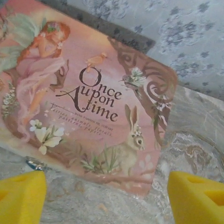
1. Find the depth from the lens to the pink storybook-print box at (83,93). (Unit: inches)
8.3
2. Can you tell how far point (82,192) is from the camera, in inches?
10.0
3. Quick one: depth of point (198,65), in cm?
32.7
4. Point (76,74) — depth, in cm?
21.6
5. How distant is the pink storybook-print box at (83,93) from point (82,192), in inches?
5.6
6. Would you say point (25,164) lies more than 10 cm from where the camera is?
Yep
